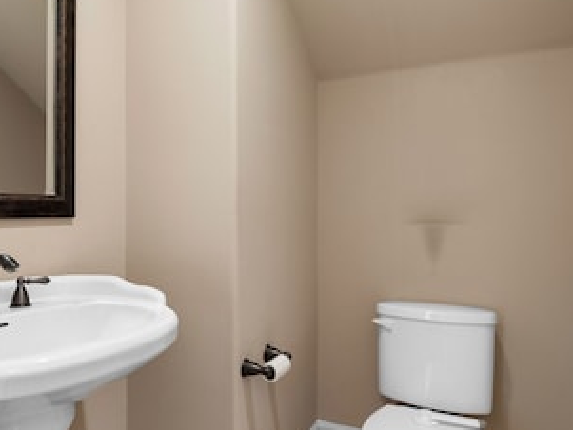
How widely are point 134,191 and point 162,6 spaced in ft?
1.97

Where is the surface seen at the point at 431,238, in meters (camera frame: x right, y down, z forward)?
(0.58, 0.10, 1.77)

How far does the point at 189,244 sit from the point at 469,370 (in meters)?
1.05

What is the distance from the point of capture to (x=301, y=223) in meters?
1.78

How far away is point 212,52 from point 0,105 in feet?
1.97

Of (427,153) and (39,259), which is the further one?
(427,153)

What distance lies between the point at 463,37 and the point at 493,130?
37cm

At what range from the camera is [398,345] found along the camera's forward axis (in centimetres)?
159

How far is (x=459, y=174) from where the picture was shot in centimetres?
173

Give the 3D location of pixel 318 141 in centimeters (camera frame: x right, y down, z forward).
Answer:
(14, -33, 196)

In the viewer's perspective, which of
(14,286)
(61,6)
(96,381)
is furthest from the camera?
(61,6)

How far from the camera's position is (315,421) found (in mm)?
1918

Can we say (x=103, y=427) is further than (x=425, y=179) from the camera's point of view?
No

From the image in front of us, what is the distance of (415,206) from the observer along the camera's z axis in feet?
5.89

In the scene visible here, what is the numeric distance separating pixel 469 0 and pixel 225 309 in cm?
134

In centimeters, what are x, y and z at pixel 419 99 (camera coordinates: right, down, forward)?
(54, -47, 179)

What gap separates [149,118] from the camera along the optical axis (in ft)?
4.52

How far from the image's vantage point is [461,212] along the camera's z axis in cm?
173

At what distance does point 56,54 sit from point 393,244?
1.41 meters

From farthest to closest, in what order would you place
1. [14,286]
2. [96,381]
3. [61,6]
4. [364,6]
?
1. [364,6]
2. [61,6]
3. [14,286]
4. [96,381]

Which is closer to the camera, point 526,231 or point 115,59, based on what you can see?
point 115,59

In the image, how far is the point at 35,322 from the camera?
0.96m

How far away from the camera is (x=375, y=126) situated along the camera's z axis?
1856mm
